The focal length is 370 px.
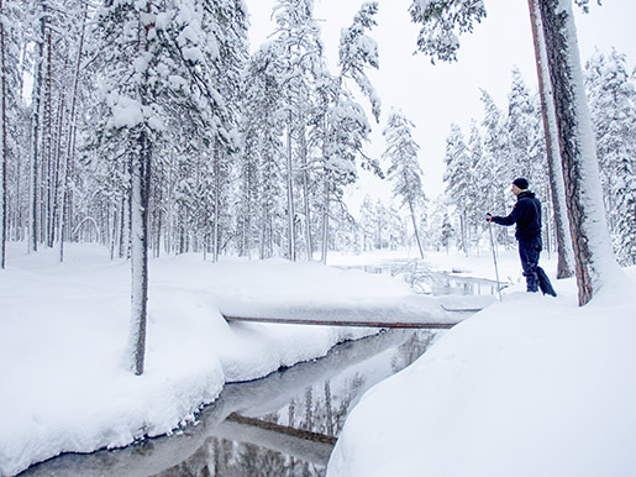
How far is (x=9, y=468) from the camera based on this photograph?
513cm

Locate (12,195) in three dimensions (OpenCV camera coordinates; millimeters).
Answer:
(-31244, -4371, 39286)

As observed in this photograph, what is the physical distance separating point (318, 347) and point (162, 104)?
760 cm

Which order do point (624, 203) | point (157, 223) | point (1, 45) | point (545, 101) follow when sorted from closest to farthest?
point (545, 101) → point (1, 45) → point (624, 203) → point (157, 223)

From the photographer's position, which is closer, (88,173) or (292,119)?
(292,119)

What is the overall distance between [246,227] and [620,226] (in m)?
25.7

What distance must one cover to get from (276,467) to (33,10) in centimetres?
2213

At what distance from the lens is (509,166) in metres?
31.7

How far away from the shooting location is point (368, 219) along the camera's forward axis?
255 ft

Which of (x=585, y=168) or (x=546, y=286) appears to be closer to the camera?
(x=585, y=168)

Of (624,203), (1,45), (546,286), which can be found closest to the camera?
(546,286)

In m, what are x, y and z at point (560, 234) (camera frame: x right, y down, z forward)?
(6.03, -0.11, 9.00)

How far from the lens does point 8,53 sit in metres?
16.6

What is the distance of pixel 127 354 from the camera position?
7058mm

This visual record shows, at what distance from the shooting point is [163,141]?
7545 mm

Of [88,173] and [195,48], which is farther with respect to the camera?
[88,173]

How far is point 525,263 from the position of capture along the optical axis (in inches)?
256

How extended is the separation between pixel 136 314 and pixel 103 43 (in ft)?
17.9

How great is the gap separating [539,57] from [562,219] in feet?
12.9

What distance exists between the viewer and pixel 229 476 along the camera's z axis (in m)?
5.23

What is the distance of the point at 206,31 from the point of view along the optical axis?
798cm

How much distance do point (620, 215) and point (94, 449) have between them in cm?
2382

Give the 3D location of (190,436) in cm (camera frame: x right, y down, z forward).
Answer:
(-215, 336, 637)
